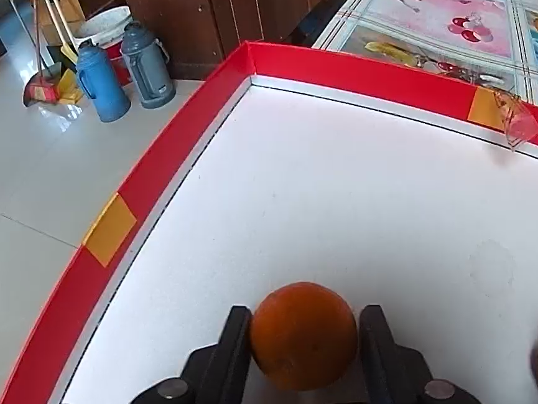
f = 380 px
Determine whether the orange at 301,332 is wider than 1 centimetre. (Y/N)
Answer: Y.
